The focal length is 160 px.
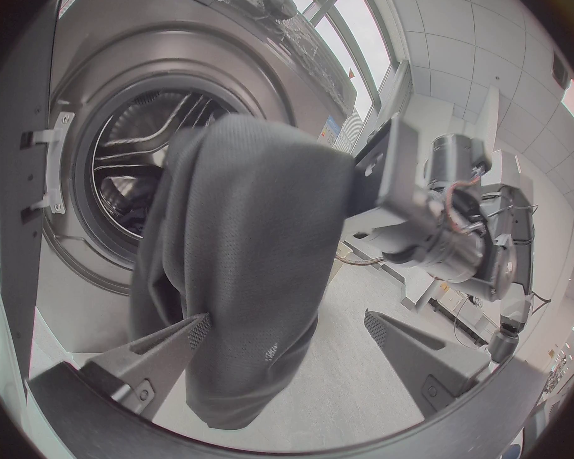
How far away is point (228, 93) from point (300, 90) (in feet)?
0.447

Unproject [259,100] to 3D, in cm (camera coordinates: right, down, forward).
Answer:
(-4.3, -20.8, 21.9)

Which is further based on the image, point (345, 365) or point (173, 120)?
point (345, 365)

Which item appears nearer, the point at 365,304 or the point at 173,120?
the point at 173,120

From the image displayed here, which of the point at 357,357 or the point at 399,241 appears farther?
the point at 357,357

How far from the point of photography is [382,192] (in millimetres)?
61

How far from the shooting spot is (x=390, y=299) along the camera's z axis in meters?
1.378

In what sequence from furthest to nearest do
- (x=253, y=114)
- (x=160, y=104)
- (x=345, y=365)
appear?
(x=345, y=365)
(x=160, y=104)
(x=253, y=114)

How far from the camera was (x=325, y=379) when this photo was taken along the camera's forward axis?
1.469 ft

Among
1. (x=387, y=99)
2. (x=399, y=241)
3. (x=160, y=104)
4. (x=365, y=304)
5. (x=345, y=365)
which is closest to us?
(x=399, y=241)

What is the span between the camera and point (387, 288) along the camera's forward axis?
164.8 centimetres

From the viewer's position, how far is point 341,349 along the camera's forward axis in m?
0.613

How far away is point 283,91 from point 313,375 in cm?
79.7

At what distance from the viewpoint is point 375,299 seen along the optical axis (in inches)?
48.58

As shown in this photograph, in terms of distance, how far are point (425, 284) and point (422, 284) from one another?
35mm

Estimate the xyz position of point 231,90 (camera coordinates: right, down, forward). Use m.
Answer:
(-0.079, -0.200, 0.182)

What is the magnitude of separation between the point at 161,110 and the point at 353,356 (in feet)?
3.764

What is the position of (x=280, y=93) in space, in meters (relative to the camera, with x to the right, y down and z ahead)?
(-0.011, -0.230, 0.226)

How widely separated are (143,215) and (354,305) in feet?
3.989

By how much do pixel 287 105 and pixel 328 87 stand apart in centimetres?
10.9

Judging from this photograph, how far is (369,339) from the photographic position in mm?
733

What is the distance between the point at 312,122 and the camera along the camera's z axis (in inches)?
11.70

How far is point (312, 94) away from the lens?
258mm
